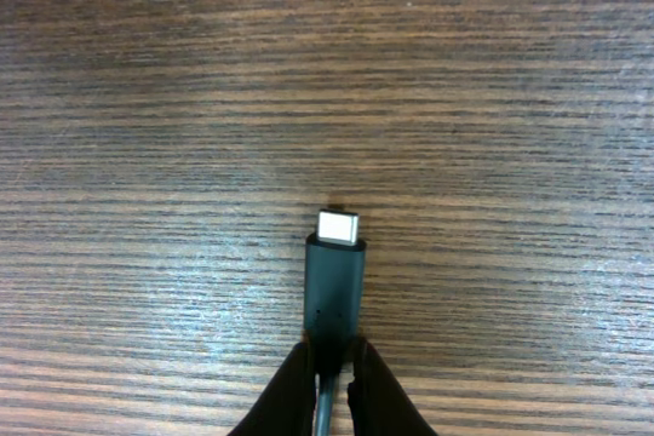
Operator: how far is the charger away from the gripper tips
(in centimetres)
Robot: 2.1 cm.
